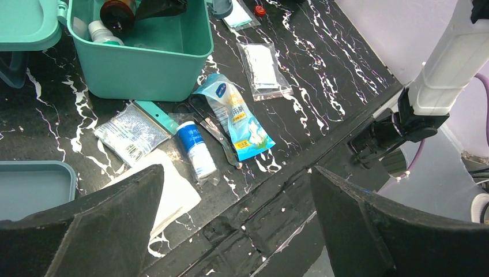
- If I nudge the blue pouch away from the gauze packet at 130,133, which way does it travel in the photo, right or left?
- Right.
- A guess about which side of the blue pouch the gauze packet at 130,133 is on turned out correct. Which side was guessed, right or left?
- Left.
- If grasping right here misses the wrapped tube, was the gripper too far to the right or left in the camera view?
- Right.
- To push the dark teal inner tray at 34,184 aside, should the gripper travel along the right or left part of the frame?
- Left.
